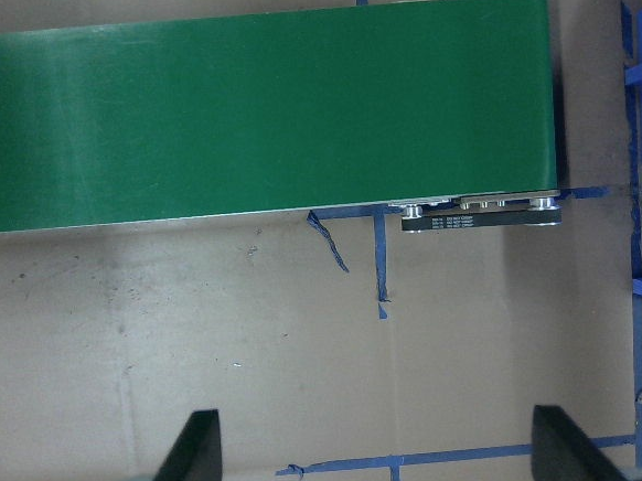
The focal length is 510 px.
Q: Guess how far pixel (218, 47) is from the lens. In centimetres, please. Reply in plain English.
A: The distance between the lens and pixel (218, 47) is 38.6 centimetres.
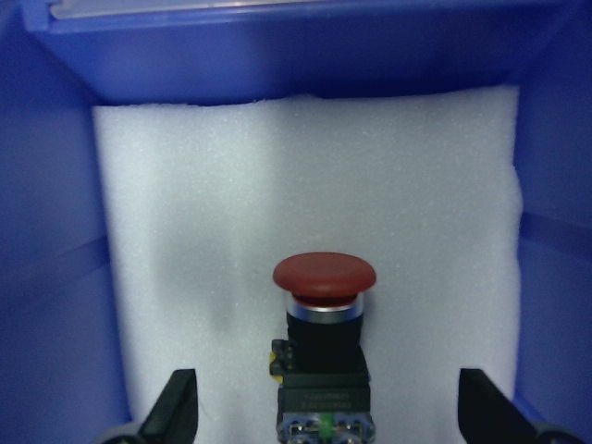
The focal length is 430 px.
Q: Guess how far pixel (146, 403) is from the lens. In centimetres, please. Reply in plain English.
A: The distance between the lens and pixel (146, 403) is 19.0 centimetres.
